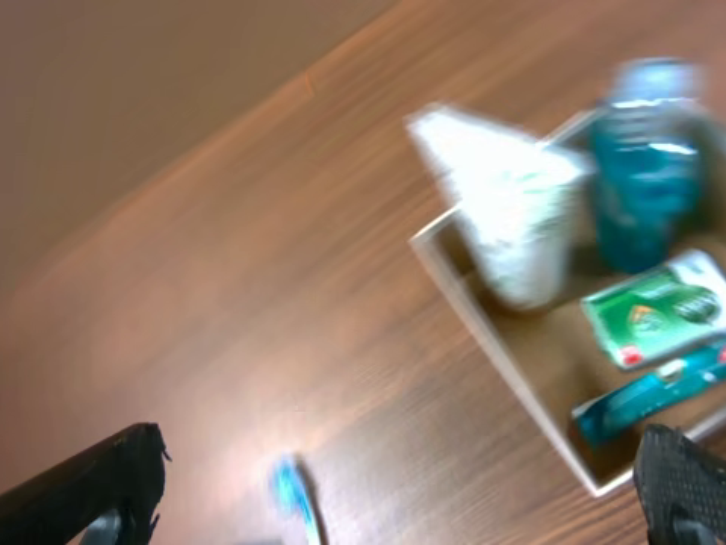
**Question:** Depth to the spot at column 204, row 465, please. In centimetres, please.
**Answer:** The depth is 44.6 cm.

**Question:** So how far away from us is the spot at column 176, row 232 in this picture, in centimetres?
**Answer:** 56.2 cm from the camera.

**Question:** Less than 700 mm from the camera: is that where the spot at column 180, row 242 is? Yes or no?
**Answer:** yes

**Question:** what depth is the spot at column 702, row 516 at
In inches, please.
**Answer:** Its depth is about 2.8 in.

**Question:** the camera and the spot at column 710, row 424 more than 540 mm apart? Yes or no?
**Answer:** no

